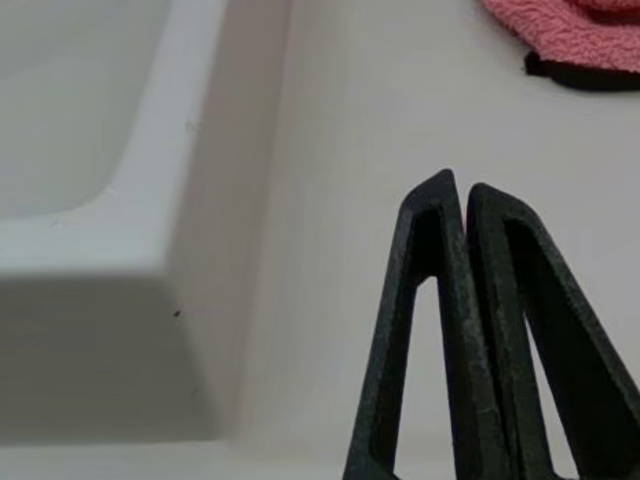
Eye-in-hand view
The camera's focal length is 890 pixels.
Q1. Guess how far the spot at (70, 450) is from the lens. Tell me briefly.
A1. 21.4 centimetres or so.

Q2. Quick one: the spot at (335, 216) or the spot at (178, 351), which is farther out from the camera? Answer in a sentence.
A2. That's the spot at (335, 216).

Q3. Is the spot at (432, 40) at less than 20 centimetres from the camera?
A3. nope

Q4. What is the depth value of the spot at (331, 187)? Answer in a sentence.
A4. The depth is 27.3 centimetres.

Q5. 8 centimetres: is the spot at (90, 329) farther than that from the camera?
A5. yep

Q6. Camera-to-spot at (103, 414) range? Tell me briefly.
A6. Estimated at 20.9 centimetres.

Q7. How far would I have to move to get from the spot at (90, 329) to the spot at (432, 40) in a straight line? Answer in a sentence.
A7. My estimate is 18.1 centimetres.

